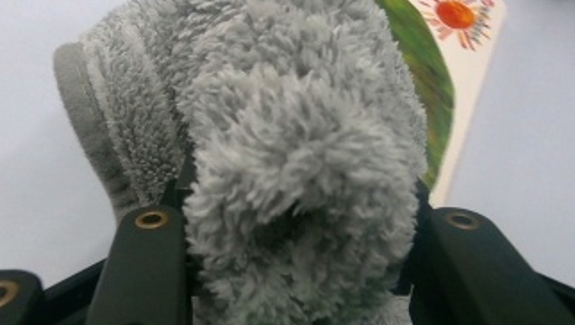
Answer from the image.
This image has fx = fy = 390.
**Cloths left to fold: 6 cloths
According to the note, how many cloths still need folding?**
There are 6 cloths left to fold.

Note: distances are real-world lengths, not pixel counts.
**how far between the spot at pixel [141, 309] and the spot at pixel [145, 233]**
about 0.8 inches

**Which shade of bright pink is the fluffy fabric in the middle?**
It's grey, not pink.

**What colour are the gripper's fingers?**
The gripper's fingers are black.

**how far away is the spot at pixel [33, 211] from the fluffy grey fleece cloth at pixel [284, 131]**
about 5.6 inches

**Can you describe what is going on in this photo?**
A bunched-up, fluffy grey cloth sits between the dark fingers of a gripper. Behind it, partly hidden, is a cream-coloured book or card with a green shape and a drawn sun. The surface underneath is pale and plain.

